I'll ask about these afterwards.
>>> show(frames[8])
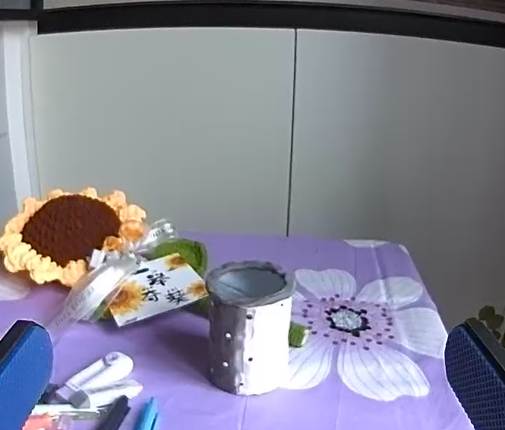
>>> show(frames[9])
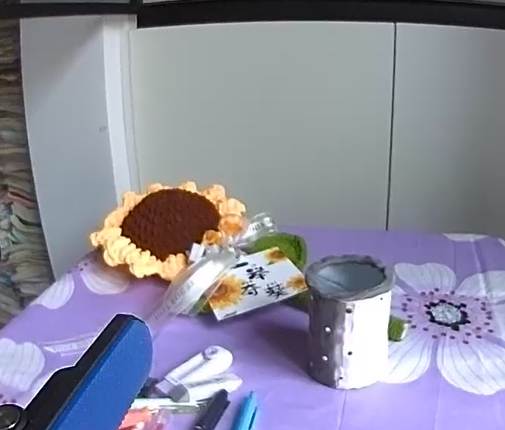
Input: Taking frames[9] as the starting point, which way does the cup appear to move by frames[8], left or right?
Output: Left.
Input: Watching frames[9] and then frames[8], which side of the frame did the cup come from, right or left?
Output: Right.
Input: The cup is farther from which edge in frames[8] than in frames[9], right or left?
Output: Right.
